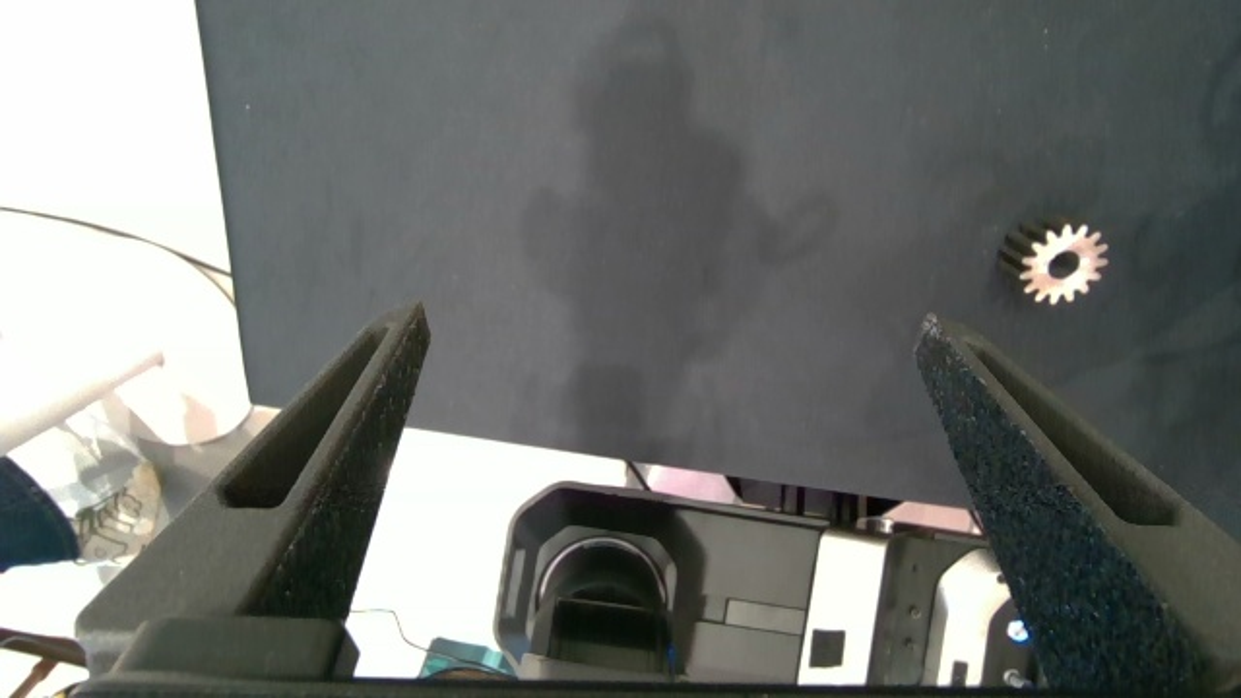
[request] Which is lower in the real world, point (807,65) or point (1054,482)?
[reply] Point (807,65).
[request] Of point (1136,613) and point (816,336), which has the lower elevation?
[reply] Point (816,336).
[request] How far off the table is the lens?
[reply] 34.4 centimetres.
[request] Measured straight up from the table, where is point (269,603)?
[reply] 29.5 centimetres.
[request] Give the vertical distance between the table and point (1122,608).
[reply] 28.8 centimetres.
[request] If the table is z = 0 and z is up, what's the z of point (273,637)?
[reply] 30.1 centimetres.
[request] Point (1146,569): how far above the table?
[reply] 28.7 centimetres.
